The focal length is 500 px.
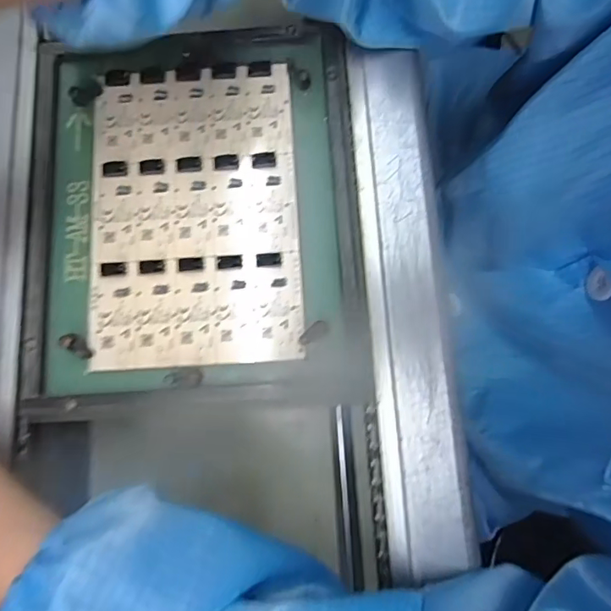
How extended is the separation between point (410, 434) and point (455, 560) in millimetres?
66

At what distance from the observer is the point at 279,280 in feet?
1.02

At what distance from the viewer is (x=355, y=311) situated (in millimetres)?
308

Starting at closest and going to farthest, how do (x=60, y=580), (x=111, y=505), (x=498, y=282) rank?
(x=60, y=580) < (x=111, y=505) < (x=498, y=282)

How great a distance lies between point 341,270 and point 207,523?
149 mm

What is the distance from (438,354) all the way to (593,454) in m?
0.09

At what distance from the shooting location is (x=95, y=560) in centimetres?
22.0

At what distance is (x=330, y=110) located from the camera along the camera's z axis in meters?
0.31

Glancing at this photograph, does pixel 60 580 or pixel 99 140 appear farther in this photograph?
pixel 99 140

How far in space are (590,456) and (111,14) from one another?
31.7 cm

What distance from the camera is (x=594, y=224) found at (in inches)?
10.99

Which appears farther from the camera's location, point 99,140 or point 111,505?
point 99,140

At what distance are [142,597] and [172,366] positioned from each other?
0.12 meters

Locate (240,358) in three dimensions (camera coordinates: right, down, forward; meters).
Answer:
(-0.040, 0.029, 0.309)

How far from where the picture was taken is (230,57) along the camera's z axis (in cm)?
31.6

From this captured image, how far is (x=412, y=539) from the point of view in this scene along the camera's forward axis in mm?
297

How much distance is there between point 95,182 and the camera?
314 mm

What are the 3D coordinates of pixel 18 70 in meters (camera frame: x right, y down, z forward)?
(-0.198, -0.162, 0.318)

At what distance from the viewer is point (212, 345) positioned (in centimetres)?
30.8

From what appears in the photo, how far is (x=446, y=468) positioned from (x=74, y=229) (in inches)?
10.37

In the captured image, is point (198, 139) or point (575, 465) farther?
point (198, 139)

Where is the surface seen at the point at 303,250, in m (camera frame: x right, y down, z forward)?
(-0.002, -0.036, 0.311)

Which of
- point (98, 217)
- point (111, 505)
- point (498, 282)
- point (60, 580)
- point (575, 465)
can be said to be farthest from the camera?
point (498, 282)
